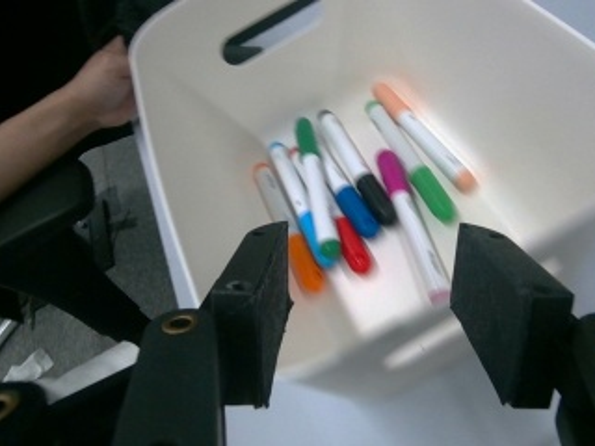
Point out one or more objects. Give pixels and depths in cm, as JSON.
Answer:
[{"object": "bin", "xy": [588, 103], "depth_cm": 16.1}]

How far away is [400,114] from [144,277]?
1.13 metres

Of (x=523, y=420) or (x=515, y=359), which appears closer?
(x=515, y=359)

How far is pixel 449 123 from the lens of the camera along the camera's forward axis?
30.3 centimetres

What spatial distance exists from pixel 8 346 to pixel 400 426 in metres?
1.49

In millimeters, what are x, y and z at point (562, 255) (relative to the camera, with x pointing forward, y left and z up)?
(141, -98, -12)

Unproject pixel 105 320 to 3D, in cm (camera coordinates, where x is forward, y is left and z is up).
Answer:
(56.4, 25.7, -13.1)

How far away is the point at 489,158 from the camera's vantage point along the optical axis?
0.27 m

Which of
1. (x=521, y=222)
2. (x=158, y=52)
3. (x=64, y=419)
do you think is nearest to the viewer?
(x=64, y=419)

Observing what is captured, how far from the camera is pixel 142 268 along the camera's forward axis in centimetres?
130.2

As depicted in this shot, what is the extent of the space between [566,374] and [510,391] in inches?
0.40

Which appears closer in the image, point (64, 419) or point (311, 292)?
point (64, 419)

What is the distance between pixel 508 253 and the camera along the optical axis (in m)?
0.08

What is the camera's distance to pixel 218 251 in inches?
7.83

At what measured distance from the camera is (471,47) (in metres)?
0.23

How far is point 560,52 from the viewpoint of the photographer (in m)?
0.16

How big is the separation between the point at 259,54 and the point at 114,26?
15.5cm

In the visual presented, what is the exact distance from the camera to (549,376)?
2.68 inches
